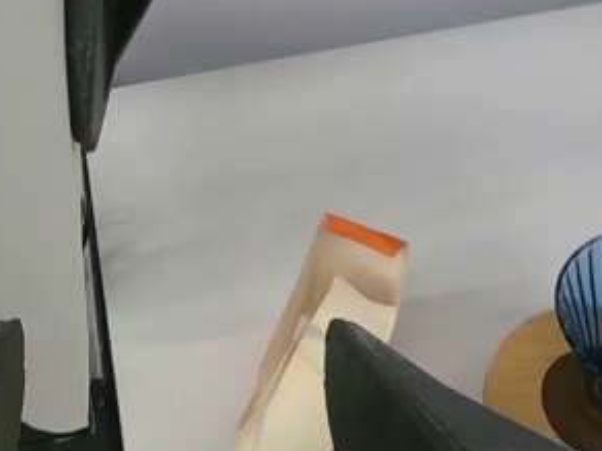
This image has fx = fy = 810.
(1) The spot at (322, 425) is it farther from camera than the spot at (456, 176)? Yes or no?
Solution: No.
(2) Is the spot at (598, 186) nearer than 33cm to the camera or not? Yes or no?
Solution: No.
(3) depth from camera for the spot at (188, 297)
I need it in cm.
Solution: ~61.6cm.
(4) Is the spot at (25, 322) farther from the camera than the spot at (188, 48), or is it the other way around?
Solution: The spot at (188, 48).
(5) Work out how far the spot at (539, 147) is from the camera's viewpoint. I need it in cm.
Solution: ~72.0cm.
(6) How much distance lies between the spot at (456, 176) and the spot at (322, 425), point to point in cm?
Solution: ~30.5cm.
